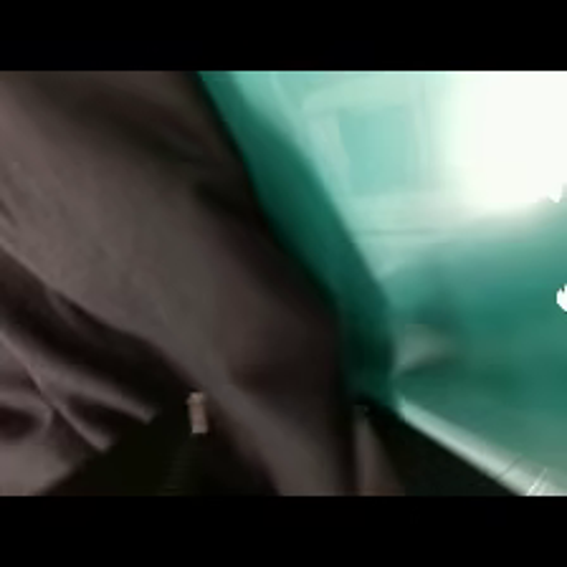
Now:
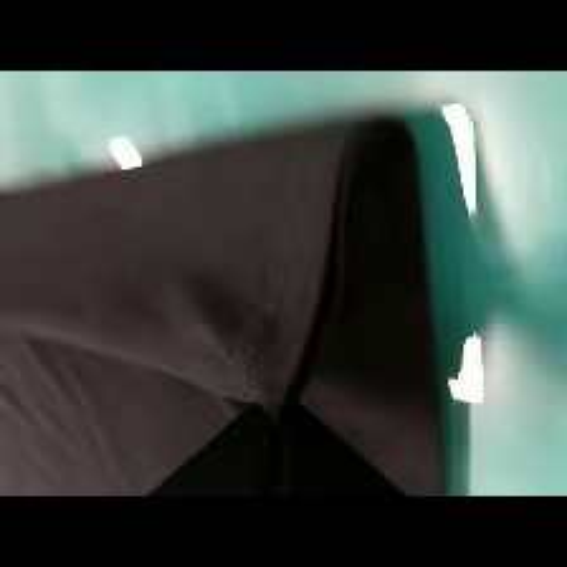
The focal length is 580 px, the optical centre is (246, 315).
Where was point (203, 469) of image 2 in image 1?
on the gripper
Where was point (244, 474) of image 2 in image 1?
on the gripper
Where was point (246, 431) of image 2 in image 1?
on the gripper
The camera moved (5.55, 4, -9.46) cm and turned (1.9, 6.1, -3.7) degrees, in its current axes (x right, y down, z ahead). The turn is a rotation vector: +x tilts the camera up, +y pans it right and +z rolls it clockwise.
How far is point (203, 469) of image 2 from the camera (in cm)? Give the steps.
In image 1: it moves with the camera, so can't triangulate
Depth by eye ≈ 11.6 cm
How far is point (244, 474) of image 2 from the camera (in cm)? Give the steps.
In image 1: it moves with the camera, so can't triangulate
Depth by eye ≈ 11.5 cm
